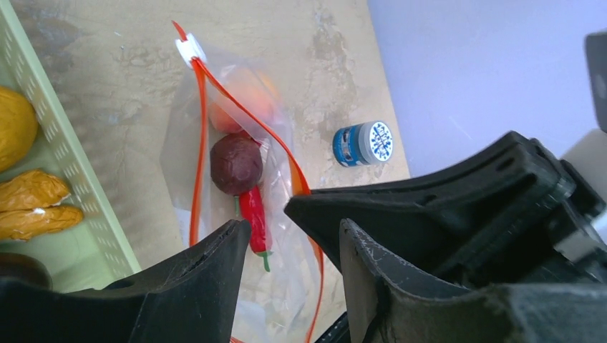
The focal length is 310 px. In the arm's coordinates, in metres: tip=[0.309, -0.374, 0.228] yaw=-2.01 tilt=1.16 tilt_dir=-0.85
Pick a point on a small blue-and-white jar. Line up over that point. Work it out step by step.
Small blue-and-white jar: pixel (363, 143)
Spot straight below the gripper: (153, 222)
Offset right in the image ≈ 0.254 m
Offset up in the image ≈ 0.113 m
Image right, in the arm's axes = (cos(yaw), sin(yaw)) = (cos(-2.01), sin(-2.01)) = (-0.425, -0.905)
Image up, in the arm's axes = (-sin(yaw), cos(yaw)) = (0.905, -0.425)
Move = offset right * image right + offset up * image up = 0.254 * (-0.425, -0.905) + 0.113 * (0.905, -0.425) = (-0.006, -0.278) m
New position = tip + move = (0.309, -0.374) + (-0.006, -0.278) = (0.303, -0.652) m
Distance to move = sqrt((-0.006)^2 + (-0.278)^2) = 0.278 m
Lined up before moving (within 0.02 m)? 0.278 >= 0.02, so no
